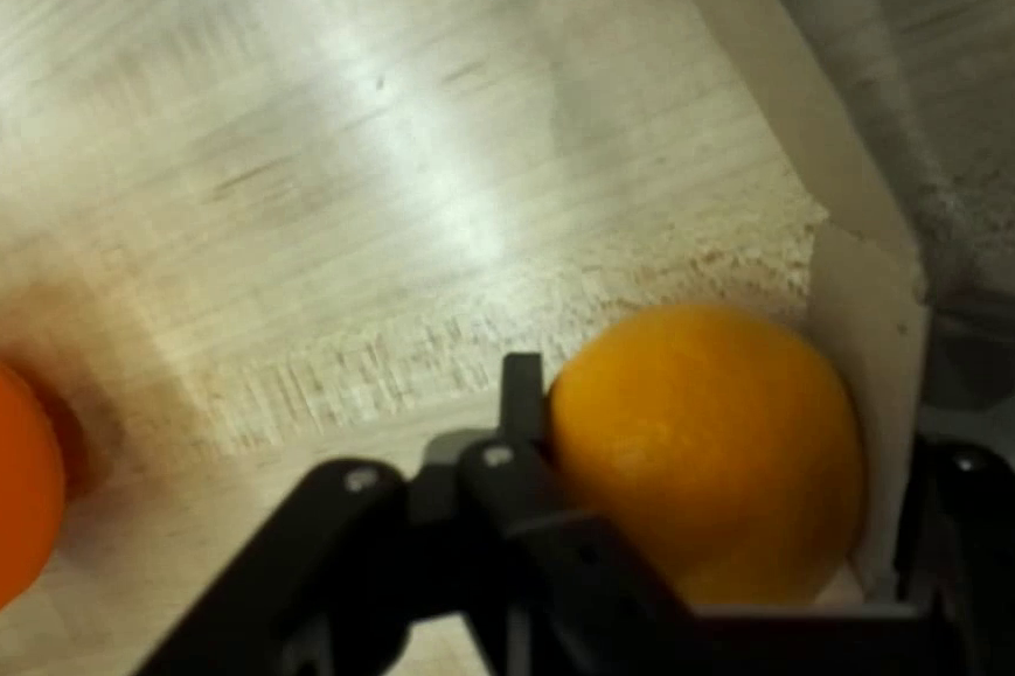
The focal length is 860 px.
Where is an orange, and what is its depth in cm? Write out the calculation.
Location: (704, 423)
Edge pixels: (602, 334), (843, 561)
Apparent size = √((843 − 602)² + (561 − 334)²) = 331 px
True size ≈ 5.1 cm
Distance = focal length × true size ÷ apparent size = 860 × 5.1 ÷ 331 = 13.3 cm
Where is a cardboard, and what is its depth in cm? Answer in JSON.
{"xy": [866, 304], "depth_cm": 13.6}
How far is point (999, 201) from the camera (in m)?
0.14
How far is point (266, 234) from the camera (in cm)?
20.9
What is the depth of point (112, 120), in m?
0.22
